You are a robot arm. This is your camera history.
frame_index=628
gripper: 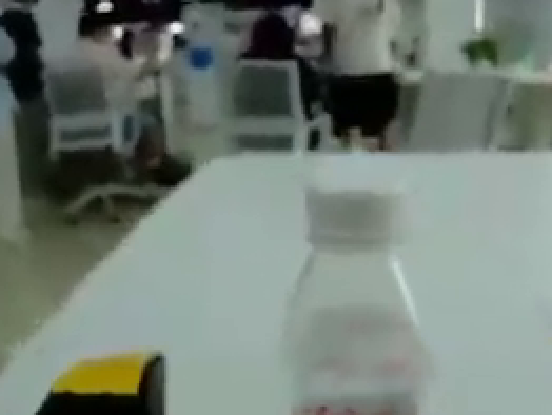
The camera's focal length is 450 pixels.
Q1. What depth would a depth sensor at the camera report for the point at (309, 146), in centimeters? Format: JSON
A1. {"answer_cm": 226}

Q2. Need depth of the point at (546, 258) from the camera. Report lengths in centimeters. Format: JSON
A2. {"answer_cm": 40}

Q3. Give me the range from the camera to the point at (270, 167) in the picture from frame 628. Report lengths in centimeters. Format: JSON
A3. {"answer_cm": 83}

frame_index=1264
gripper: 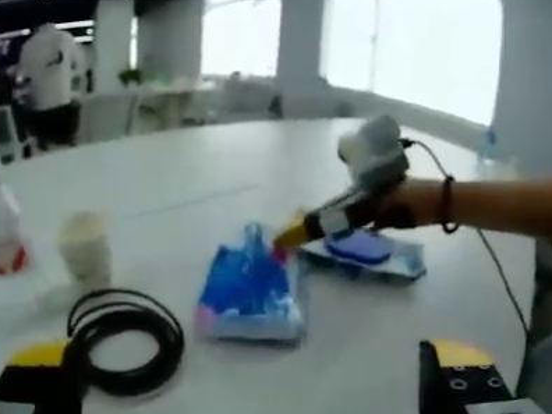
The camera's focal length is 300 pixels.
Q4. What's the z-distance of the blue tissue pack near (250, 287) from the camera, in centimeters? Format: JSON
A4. {"answer_cm": 28}

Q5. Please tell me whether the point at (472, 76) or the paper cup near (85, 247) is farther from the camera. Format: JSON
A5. {"answer": "point at (472, 76)"}

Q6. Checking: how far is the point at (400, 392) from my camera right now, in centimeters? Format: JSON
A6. {"answer_cm": 21}

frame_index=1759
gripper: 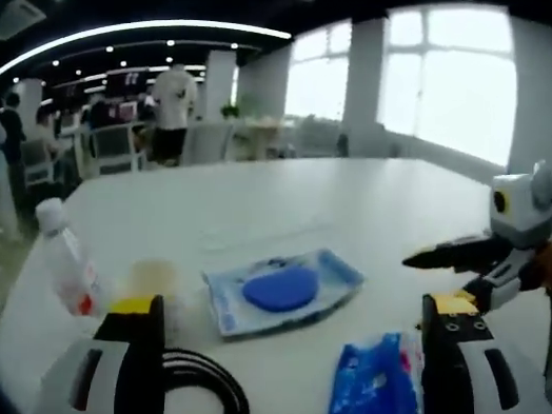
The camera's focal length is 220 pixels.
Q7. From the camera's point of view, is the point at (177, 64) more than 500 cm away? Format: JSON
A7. {"answer": false}

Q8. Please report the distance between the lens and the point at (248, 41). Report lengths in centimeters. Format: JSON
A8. {"answer_cm": 426}

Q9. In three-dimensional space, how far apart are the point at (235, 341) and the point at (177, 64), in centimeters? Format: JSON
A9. {"answer_cm": 266}

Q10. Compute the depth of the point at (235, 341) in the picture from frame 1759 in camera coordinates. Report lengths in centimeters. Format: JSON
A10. {"answer_cm": 22}

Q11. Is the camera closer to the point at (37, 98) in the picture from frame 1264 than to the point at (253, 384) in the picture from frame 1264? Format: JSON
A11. {"answer": false}

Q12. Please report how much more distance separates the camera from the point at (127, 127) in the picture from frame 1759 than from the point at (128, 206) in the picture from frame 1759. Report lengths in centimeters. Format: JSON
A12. {"answer_cm": 111}

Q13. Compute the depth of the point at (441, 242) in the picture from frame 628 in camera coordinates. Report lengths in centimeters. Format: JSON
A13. {"answer_cm": 47}

